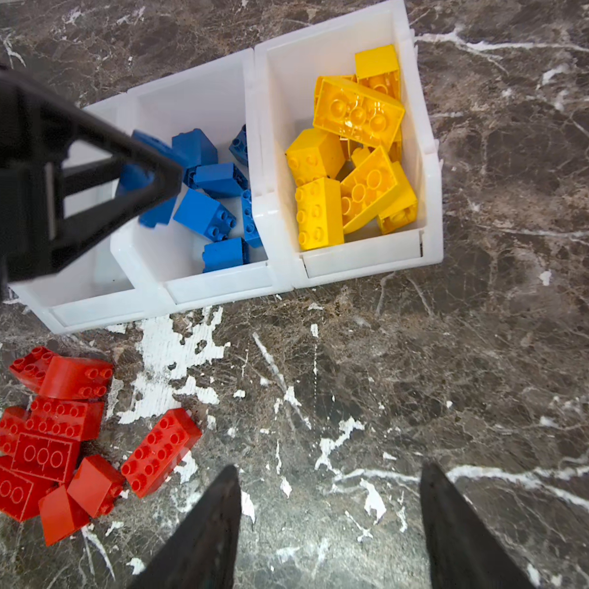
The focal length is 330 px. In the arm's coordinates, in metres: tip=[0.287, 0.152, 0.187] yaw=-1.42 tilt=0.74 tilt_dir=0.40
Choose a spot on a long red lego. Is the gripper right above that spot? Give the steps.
Long red lego: pixel (175, 434)
Spot straight below the gripper: (378, 420)
Gap right in the image ≈ -0.167 m
Gap up in the image ≈ -0.012 m
Image right, in the arm's axes = (cos(yaw), sin(yaw)) = (cos(-1.42), sin(-1.42)) = (0.150, -0.989)
Image up, in the arm's axes = (-sin(yaw), cos(yaw)) = (0.989, 0.150)
Move = gap right * image right + gap up * image up = -0.167 * (0.150, -0.989) + (-0.012) * (0.989, 0.150) = (-0.037, 0.163) m
Target = tip + move = (0.287, 0.152) + (-0.037, 0.163) = (0.250, 0.315) m
Length of the move = sqrt((-0.037)^2 + 0.163^2) = 0.167 m
Lined up (within 0.02 m)? 0.167 >= 0.02, so no
